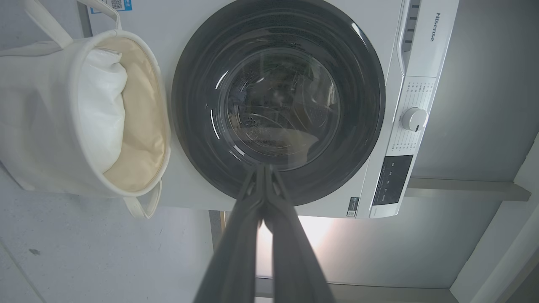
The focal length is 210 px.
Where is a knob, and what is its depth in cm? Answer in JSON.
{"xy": [416, 116], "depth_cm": 44.5}
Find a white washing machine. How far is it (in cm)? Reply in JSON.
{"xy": [302, 77], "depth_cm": 48.5}
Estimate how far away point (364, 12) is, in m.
0.392
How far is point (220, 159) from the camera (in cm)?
52.4
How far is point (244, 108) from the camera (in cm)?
53.9
